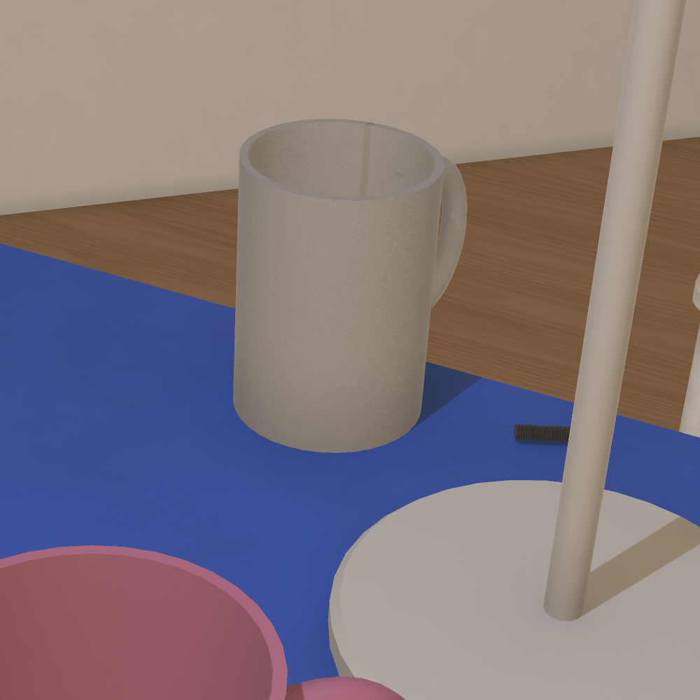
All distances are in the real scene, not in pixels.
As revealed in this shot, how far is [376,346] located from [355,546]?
82 mm

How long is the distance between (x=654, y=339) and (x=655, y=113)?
7.284ft

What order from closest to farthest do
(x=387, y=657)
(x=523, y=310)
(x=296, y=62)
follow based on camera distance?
(x=387, y=657), (x=523, y=310), (x=296, y=62)

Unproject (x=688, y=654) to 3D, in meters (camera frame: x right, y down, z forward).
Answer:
(0.100, 0.090, 0.468)

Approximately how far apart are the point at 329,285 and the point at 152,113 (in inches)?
93.36

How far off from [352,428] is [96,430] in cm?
9.4

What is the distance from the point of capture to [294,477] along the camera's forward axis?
560 millimetres

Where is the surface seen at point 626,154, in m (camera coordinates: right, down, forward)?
(0.071, -0.050, 0.403)

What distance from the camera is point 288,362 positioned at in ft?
1.836

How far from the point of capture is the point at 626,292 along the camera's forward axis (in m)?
0.422

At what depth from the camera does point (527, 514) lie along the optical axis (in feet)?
1.720

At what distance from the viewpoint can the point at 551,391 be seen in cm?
241.4

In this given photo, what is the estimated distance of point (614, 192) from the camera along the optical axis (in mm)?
410

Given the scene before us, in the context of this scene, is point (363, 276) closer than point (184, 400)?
Yes

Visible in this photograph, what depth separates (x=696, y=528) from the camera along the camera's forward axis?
1.716ft

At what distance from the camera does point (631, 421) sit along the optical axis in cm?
60.5

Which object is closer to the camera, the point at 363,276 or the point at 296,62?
the point at 363,276

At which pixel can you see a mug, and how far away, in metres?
(339, 279), 0.539 metres
